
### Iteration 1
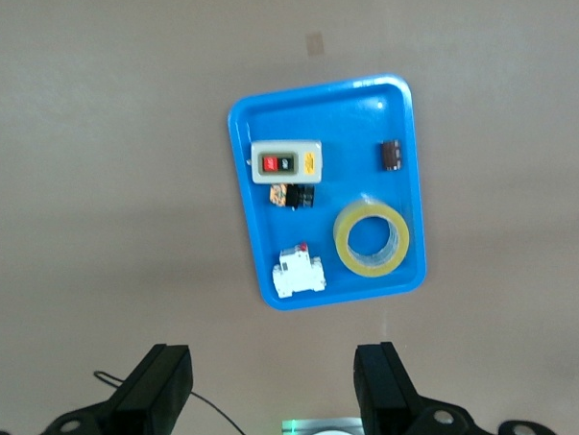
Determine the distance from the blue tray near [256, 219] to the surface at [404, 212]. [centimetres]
23.0
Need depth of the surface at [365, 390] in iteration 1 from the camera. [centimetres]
15.4

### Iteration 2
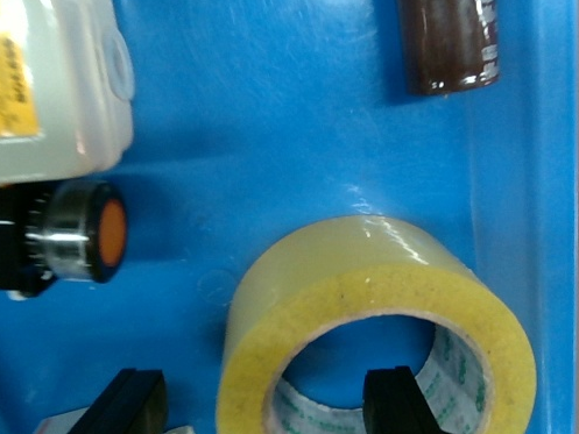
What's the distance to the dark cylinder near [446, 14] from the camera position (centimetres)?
13.4

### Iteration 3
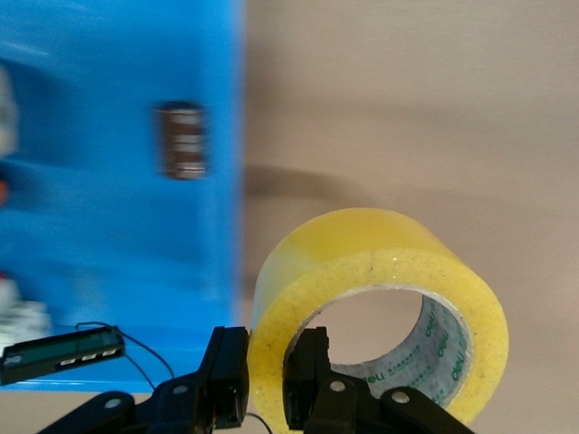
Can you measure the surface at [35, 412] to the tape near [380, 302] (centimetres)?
36.1
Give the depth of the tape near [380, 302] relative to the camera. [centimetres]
30.2
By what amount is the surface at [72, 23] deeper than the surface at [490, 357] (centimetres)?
7.9

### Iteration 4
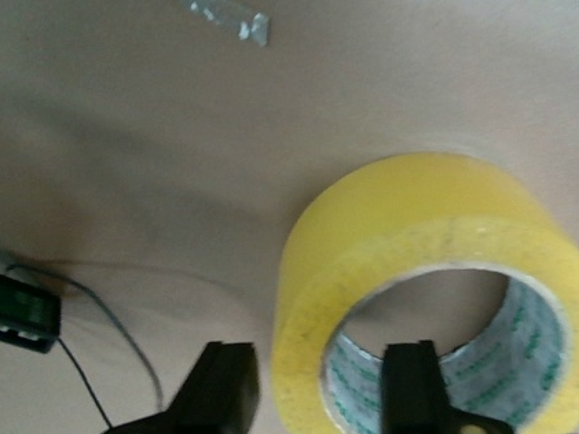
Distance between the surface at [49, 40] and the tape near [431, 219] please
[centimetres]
12.7
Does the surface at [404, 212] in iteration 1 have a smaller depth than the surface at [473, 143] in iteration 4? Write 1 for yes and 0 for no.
0
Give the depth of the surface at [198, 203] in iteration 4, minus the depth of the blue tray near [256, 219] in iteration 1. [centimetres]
-37.1

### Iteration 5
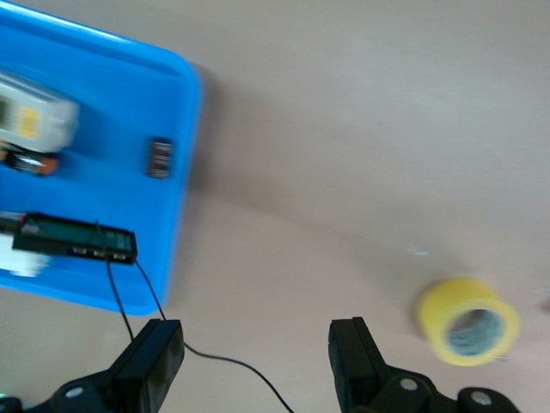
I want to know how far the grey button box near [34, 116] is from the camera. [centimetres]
33.0
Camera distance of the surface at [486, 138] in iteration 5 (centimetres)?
38.9
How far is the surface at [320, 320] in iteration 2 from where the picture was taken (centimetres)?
13.9
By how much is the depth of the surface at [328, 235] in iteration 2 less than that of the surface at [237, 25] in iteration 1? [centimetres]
36.4
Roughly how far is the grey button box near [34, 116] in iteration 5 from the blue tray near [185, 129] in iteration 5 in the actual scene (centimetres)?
14.6
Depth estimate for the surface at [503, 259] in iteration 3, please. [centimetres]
28.5
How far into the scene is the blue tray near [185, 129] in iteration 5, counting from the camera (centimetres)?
35.9
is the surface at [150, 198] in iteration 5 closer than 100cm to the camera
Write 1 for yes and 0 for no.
1
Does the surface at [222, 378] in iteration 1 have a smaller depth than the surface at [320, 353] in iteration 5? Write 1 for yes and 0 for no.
0
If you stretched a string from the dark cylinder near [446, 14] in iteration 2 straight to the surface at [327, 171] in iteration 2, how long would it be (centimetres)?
6.6
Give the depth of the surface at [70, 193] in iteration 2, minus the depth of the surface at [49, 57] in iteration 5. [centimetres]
-21.3
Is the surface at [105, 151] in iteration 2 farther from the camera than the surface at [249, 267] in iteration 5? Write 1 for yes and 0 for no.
0
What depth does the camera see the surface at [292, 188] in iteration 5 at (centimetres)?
41.1
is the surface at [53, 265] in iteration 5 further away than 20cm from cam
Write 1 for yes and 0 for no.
1
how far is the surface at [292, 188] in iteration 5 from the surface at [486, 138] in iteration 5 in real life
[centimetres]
23.6
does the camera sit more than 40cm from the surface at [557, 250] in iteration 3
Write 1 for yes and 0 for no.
0
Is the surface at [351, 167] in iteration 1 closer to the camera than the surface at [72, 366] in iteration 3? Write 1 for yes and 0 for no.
0
